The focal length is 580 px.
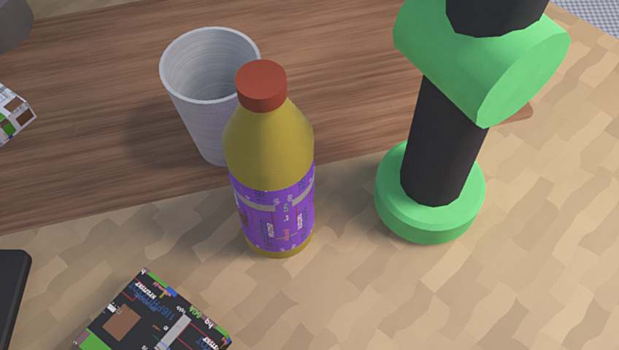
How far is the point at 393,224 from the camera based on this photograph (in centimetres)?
48.4

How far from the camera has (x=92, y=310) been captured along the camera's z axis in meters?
0.465

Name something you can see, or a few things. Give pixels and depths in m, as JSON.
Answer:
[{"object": "cup", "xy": [206, 78], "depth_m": 0.512}, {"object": "bottle", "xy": [270, 162], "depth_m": 0.365}]

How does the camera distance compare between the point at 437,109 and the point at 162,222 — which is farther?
the point at 162,222

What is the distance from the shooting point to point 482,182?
484 millimetres

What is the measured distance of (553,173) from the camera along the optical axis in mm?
527

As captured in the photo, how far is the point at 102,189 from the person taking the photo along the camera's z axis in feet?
1.714

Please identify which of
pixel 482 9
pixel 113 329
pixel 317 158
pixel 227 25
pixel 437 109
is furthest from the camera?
pixel 227 25

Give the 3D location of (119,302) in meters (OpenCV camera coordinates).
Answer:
(-0.144, 0.097, 0.440)

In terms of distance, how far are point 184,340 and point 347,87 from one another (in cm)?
29.0

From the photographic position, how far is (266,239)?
45.5 centimetres

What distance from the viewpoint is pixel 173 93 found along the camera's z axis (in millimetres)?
439

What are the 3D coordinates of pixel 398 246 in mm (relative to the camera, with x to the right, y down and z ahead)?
(75, 60, 492)

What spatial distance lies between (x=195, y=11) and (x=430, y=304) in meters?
0.399

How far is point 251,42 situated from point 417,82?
7.69 inches

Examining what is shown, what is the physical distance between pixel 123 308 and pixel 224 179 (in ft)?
0.476

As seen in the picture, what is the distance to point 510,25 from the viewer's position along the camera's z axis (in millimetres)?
302

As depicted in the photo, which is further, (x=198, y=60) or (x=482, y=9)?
(x=198, y=60)
